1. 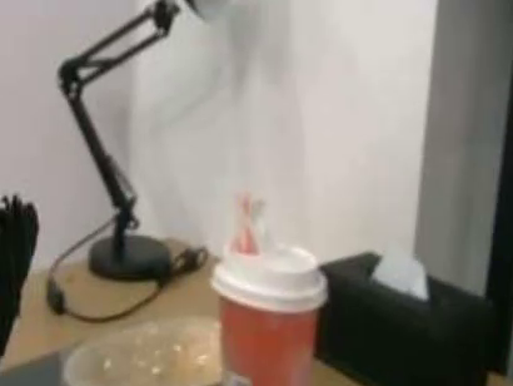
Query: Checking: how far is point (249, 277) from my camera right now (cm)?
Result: 45.1 cm
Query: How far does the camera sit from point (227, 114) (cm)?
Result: 116.1 cm
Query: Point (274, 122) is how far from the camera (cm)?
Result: 108.7 cm
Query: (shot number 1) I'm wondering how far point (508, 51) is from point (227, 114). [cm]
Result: 50.3 cm
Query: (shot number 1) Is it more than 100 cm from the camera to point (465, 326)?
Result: No
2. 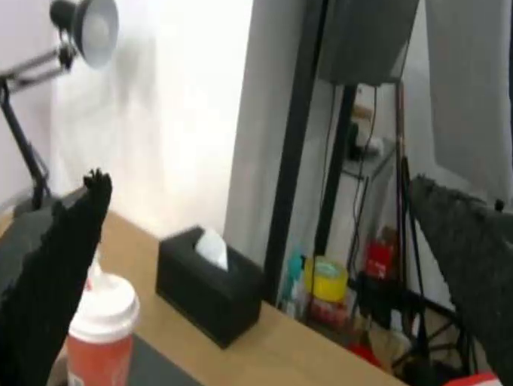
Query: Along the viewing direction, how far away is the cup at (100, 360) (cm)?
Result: 39.6 cm
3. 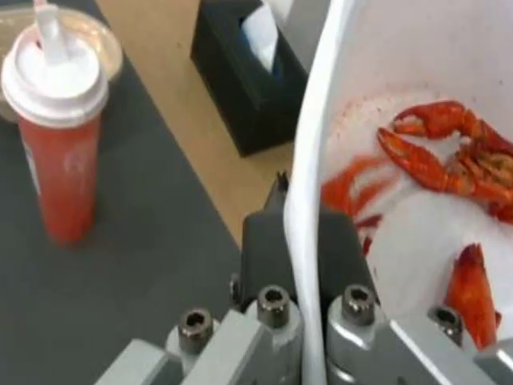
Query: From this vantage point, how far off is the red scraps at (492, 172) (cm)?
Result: 19.7 cm
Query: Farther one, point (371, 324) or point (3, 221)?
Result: Point (3, 221)
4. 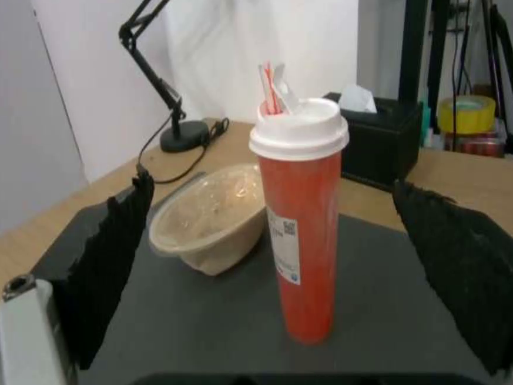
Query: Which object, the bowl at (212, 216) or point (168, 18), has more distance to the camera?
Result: Point (168, 18)
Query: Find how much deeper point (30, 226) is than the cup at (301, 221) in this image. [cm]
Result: 31.1 cm
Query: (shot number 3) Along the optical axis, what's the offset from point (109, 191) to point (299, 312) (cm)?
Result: -44.3 cm
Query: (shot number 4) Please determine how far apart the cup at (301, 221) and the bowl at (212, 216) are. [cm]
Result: 24.6 cm
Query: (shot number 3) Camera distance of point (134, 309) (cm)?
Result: 47.6 cm
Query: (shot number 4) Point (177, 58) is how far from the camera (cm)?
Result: 103.8 cm
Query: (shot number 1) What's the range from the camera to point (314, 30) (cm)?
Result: 102.1 cm
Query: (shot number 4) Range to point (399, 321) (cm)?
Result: 32.7 cm
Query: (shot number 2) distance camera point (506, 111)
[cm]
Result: 141.7 cm
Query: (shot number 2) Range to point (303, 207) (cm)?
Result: 125.5 cm
